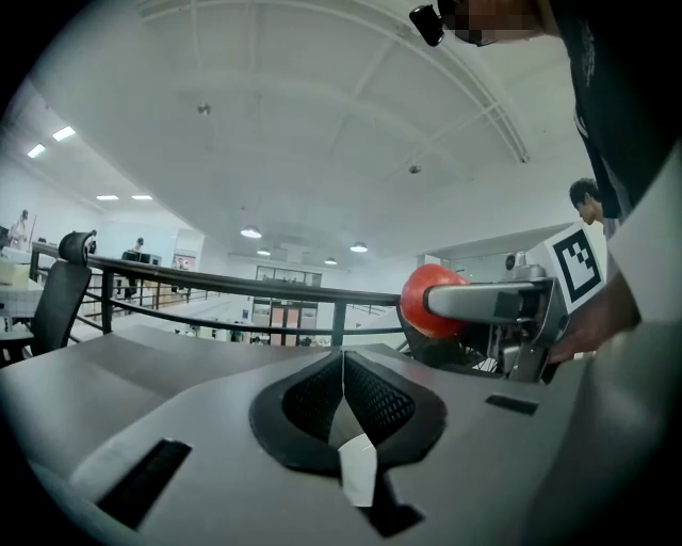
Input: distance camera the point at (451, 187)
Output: 308 cm
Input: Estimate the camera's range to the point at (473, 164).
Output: 231 cm
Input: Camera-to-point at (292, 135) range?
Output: 227 cm
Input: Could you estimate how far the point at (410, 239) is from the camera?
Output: 446 cm
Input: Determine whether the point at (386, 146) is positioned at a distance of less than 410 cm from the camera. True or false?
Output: true
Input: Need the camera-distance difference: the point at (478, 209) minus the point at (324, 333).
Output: 194 cm
